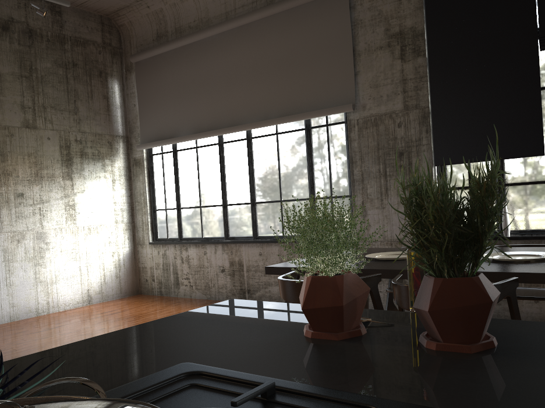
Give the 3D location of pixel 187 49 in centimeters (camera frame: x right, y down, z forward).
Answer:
(-144, -262, 881)

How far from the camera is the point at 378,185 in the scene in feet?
22.5

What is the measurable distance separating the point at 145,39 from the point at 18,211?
12.6 ft

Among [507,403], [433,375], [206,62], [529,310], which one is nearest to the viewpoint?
[507,403]

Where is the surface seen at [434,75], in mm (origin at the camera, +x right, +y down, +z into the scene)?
(1991, -1576, 6406)

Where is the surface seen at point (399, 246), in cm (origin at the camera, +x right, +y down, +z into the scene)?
(165, 56, 672)

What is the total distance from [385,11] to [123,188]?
564cm

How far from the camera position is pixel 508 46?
5.91m

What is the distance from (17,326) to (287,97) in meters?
5.19

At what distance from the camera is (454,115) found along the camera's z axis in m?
6.28

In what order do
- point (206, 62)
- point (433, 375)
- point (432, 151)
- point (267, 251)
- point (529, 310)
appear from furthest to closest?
point (206, 62) > point (267, 251) > point (432, 151) > point (529, 310) > point (433, 375)

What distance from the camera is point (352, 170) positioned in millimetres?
7089

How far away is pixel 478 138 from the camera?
6123mm

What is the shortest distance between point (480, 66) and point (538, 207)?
1.75 m

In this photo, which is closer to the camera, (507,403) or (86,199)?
(507,403)

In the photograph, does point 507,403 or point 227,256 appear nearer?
point 507,403

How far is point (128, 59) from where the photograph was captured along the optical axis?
32.2 ft

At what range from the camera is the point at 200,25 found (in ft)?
28.5

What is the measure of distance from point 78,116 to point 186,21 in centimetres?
250

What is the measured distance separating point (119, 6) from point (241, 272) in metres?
5.22

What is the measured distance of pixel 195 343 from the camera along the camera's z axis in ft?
3.24

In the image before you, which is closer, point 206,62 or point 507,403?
point 507,403

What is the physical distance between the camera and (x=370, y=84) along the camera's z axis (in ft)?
22.6
